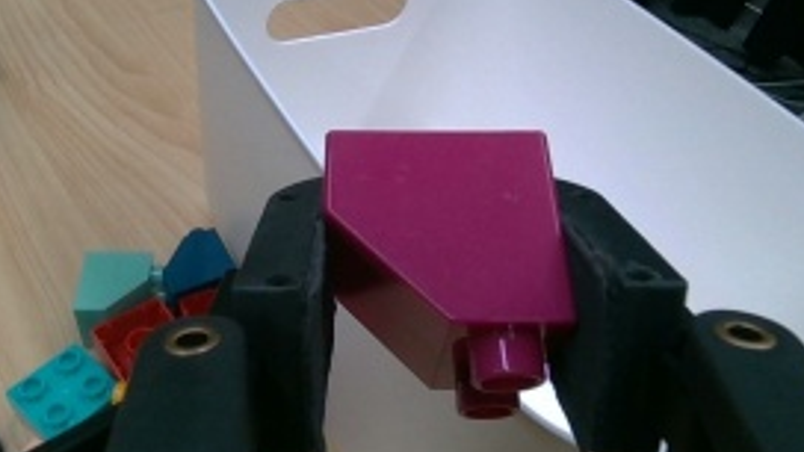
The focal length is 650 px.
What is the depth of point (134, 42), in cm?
45.7
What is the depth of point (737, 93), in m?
0.262
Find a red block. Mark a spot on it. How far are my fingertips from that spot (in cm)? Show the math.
Where the fingertips would meet: at (428, 220), depth ≈ 11.2 cm
Red block: at (119, 335), depth ≈ 27.8 cm
Ahead = object depth − fingertip depth = 27.8 − 11.2 = 16.6 cm
Right of the fingertips ≈ -12.0 cm
Down from the fingertips ≈ 6.0 cm
Total distance = √(ahead² + right² + down²) = √(16.6² + (-12.0)² + 6.0²) = 21.3 cm
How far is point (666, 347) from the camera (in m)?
0.073
